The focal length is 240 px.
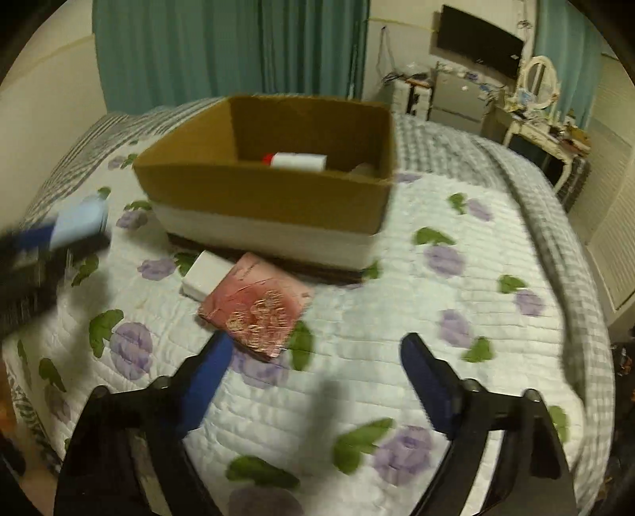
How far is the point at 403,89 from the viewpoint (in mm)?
1243

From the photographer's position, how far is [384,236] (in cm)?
25.5

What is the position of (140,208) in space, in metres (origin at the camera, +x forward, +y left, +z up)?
(0.259, 0.236, 0.077)

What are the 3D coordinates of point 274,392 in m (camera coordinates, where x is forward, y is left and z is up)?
(0.149, 0.029, -0.085)

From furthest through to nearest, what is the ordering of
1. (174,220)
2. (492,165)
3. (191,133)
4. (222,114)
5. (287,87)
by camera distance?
1. (287,87)
2. (492,165)
3. (222,114)
4. (191,133)
5. (174,220)

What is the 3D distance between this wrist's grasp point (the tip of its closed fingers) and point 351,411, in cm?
6.4

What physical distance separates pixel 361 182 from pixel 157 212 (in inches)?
7.49

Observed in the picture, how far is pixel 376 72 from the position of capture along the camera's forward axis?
1.506m

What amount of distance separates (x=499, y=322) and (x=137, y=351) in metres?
0.320

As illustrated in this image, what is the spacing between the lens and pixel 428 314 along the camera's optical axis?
0.631ft

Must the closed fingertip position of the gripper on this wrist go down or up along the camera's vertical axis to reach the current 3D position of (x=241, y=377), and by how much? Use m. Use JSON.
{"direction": "down", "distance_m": 0.041}

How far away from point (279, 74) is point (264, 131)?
6.923ft

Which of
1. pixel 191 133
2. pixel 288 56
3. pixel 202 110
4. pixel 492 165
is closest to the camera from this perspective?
pixel 191 133

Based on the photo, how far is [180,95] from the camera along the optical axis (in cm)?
99.1

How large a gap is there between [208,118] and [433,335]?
0.331 metres

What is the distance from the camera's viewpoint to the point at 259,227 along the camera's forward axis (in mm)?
179

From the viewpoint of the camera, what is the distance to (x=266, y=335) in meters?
0.165

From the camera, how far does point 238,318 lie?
16.6 centimetres

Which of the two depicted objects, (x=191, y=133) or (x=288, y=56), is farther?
(x=288, y=56)

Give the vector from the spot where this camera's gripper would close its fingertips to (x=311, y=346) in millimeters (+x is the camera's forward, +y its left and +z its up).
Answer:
(42, 5, -22)

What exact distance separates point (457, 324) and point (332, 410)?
130 mm

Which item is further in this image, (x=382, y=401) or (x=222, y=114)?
(x=222, y=114)

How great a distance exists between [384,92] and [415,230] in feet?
6.609

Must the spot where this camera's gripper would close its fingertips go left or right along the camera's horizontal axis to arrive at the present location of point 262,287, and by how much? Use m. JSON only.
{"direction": "left", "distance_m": 0.043}

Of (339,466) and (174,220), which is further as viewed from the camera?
(174,220)

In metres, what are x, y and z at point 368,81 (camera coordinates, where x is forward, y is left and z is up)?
(1.587, -0.425, 1.550)

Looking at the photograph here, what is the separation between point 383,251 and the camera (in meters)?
0.243
